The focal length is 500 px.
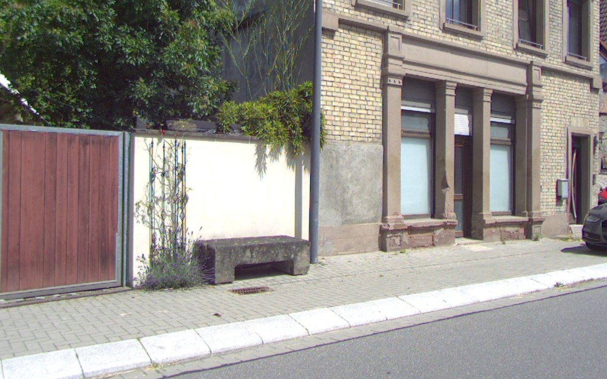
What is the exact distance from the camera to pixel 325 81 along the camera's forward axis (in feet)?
27.5

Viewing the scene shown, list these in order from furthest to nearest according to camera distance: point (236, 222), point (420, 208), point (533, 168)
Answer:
point (533, 168) → point (420, 208) → point (236, 222)

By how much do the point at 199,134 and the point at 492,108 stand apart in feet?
25.1

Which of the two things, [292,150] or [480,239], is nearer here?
[292,150]

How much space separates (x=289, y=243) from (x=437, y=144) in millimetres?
4740

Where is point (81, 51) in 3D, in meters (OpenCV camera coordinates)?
(-3.65, -2.18, 7.85)

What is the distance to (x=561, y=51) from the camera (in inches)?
515

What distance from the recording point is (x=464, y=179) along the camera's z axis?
37.3 feet

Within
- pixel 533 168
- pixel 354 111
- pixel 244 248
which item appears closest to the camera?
pixel 244 248

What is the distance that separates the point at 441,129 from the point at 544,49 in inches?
167

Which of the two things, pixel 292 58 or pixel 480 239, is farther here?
pixel 480 239

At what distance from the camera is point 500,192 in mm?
12250

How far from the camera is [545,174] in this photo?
12.6 meters

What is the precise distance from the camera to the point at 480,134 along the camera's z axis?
11087 mm

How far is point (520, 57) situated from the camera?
11839 millimetres

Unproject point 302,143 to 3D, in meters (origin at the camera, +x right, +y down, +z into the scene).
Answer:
(-0.03, -0.71, 8.06)

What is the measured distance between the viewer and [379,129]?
9186 millimetres

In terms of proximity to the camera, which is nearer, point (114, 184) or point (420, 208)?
point (114, 184)

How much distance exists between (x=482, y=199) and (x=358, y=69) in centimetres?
430

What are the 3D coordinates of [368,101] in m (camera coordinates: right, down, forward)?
(1.14, -1.52, 9.01)

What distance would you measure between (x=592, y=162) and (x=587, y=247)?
15.6ft

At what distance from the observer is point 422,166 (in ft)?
34.7

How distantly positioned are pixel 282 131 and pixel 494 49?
5.99m
